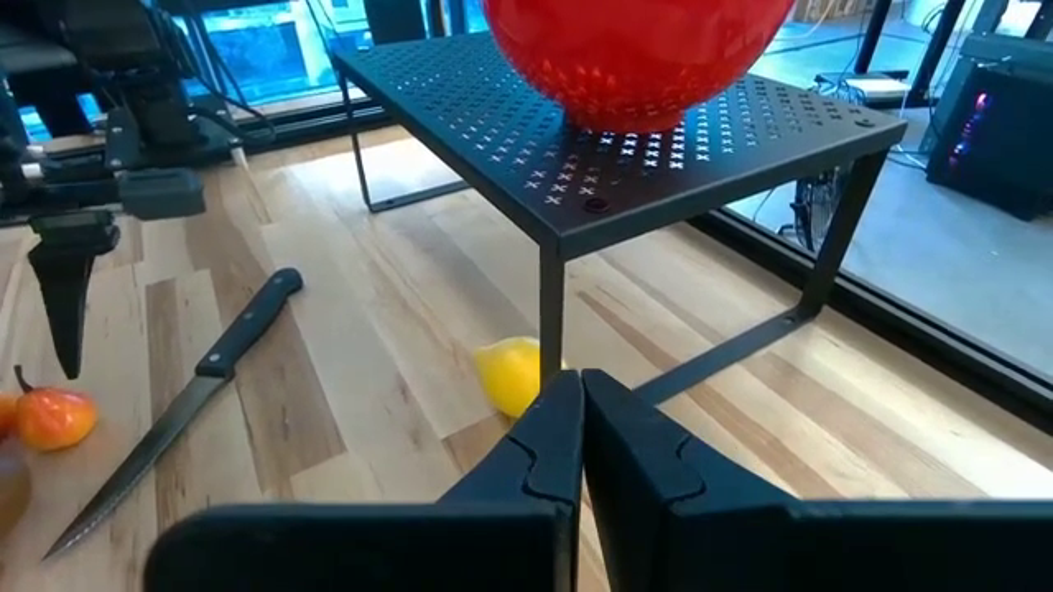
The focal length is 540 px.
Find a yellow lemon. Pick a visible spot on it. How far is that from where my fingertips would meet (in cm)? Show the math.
Where the fingertips would meet: at (589, 388), depth ≈ 10.9 cm
Yellow lemon: at (510, 359), depth ≈ 28.6 cm
Ahead = object depth - fingertip depth = 28.6 - 10.9 = 17.7 cm
Right of the fingertips ≈ -2.5 cm
Down from the fingertips ≈ 1.5 cm
Distance = √(ahead² + right² + down²) = √(17.7² + (-2.5)² + 1.5²) = 17.9 cm
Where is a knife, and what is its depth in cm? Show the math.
Location: (214, 370)
Opposite edges: (78, 541), (295, 270)
Apparent span = √((295 - 78)² + (541 - 270)²) = 347 px
Actual span ≈ 19.9 cm
Depth = focal length × actual span / apparent span = 540 × 19.9 / 347 = 31.0 cm
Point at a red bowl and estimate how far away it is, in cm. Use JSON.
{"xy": [627, 58], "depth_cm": 20.9}
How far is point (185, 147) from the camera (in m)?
0.558
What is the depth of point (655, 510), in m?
0.060
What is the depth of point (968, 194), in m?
2.275
